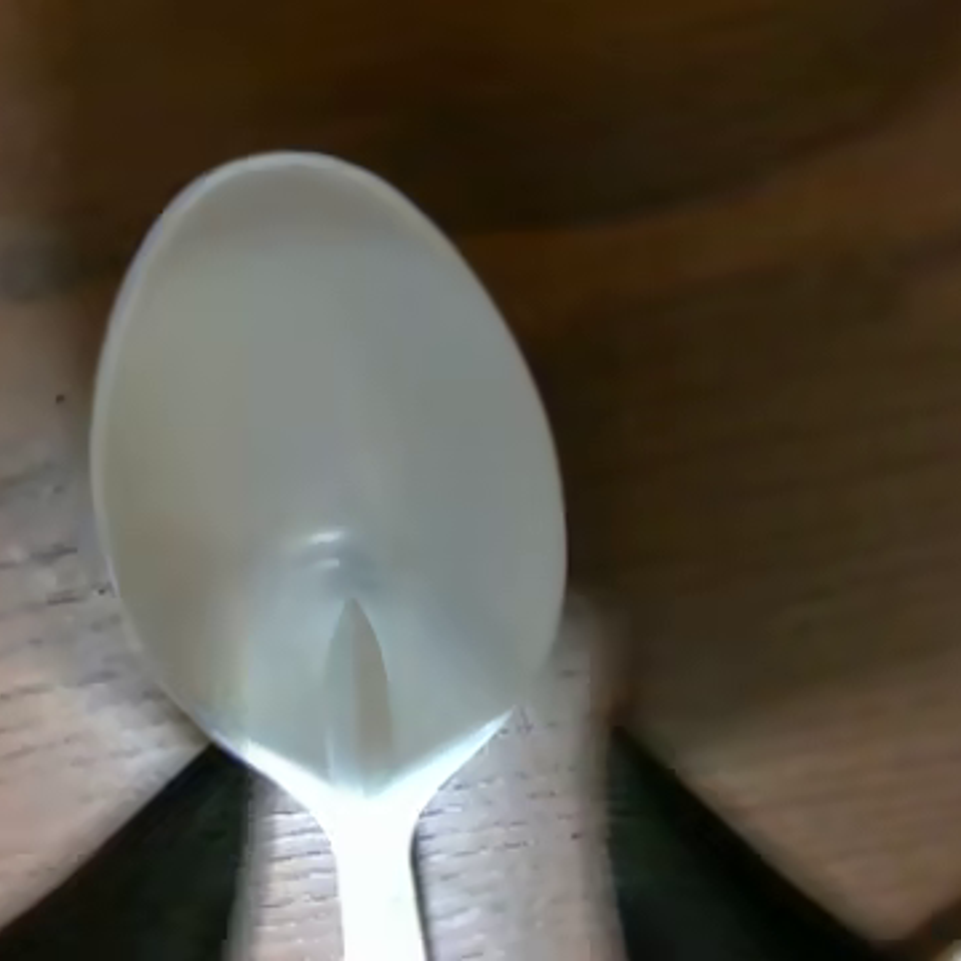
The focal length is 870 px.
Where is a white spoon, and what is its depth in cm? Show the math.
Pixel: (327, 508)
Endpoints: (144, 648), (556, 451)
Span in pixels = √((556 - 144)² + (648 - 451)²) = 457 px
Real span ≈ 4.3 cm
Distance from the camera = focal length · real span / span in pixels = 870 · 4.3 / 457 = 8.2 cm
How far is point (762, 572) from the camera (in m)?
0.09
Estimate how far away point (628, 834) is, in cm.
8.5
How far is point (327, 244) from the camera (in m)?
0.07
